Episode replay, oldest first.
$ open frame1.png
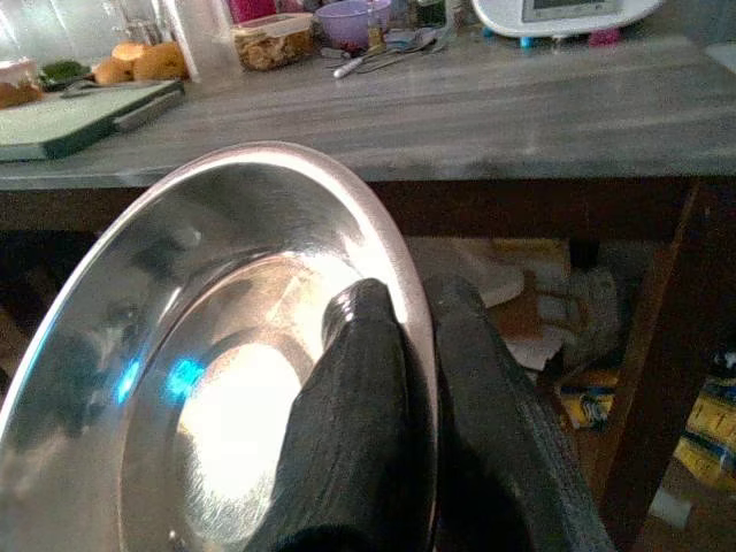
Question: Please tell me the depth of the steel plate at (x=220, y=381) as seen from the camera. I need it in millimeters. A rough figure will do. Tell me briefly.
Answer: It's roughly 158 millimeters from the lens.

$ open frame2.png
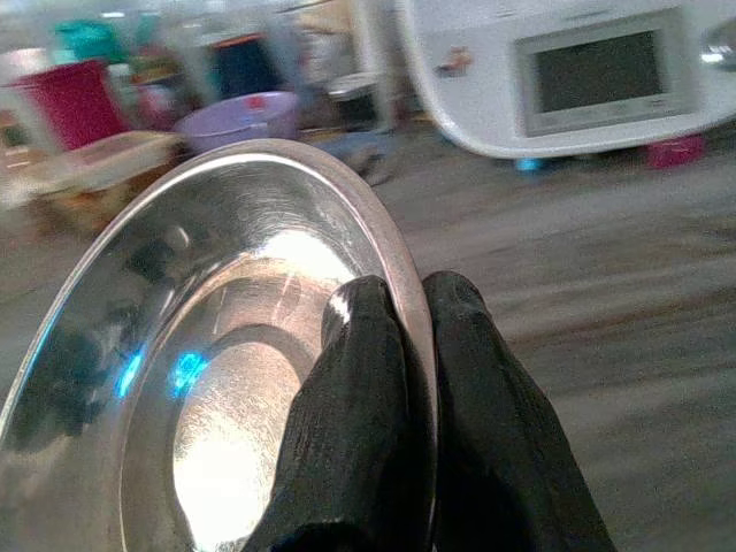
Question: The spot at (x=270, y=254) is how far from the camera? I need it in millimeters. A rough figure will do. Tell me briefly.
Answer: Around 154 millimeters.

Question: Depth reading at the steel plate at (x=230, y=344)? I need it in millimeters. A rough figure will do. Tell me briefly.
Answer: Around 155 millimeters.

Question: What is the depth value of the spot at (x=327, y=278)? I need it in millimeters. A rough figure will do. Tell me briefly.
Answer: The depth is 136 millimeters.

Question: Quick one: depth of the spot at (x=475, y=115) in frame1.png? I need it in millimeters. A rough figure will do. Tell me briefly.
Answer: It's about 450 millimeters away.

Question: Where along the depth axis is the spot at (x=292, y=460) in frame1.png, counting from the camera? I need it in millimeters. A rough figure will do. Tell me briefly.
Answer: Close to 59 millimeters.

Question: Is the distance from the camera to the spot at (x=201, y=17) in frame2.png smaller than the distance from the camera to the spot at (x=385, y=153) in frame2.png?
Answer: No

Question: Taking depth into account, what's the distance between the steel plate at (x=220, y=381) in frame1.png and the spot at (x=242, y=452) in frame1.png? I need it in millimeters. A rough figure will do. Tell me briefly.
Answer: Somewhere around 29 millimeters.

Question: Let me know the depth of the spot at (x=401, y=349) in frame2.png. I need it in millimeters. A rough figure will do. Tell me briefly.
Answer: The depth is 76 millimeters.

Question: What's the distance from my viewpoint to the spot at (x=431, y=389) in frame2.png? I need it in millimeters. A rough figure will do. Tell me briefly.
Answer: Close to 70 millimeters.

